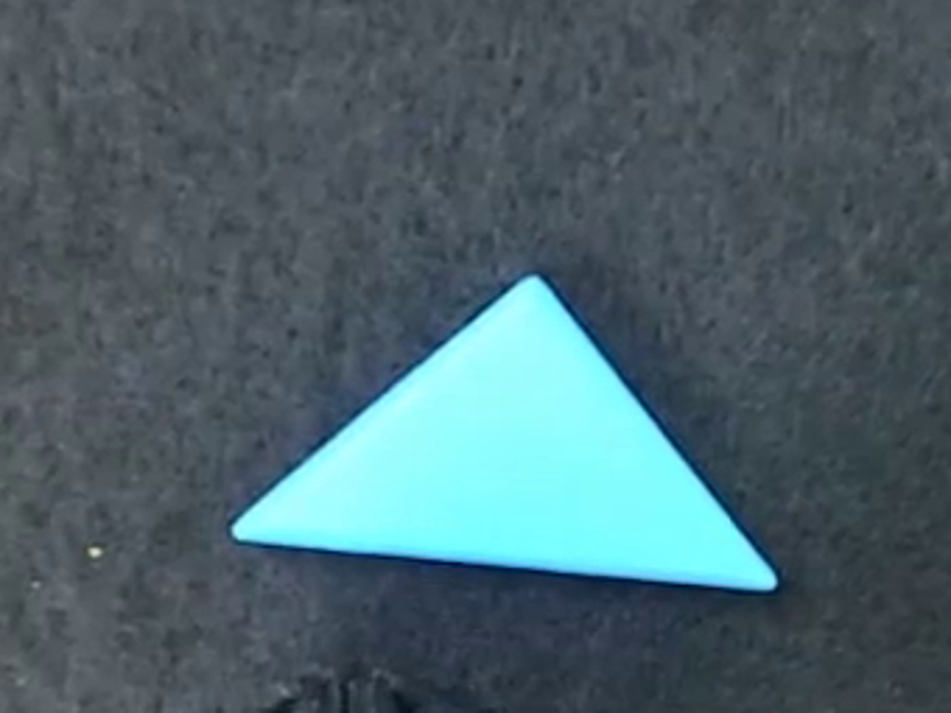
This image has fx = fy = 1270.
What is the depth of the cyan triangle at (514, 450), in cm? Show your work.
Real span ≈ 2.5 cm
Edge pixels: (503, 566), (531, 274)
Span in pixels = √((531 - 503)² + (566 - 274)²) = 293 px
Distance = focal length · real span / span in pixels = 1270 · 2.5 / 293 = 10.8 cm
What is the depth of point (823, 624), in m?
0.120
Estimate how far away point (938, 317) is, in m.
0.114
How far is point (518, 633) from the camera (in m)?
0.121
